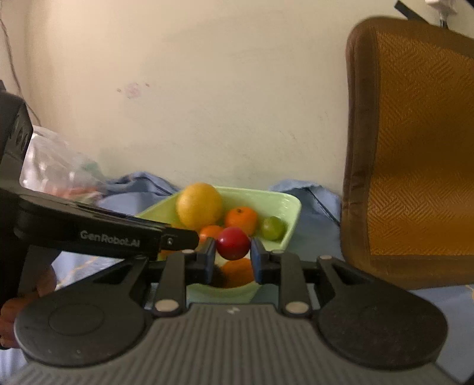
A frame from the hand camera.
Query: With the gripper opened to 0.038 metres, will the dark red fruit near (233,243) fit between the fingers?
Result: Yep
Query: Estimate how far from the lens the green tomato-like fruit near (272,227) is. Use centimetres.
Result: 25.6 centimetres
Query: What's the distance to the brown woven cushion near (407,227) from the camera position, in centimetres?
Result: 21.4 centimetres
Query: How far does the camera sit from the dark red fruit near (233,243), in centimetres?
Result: 13.6 centimetres
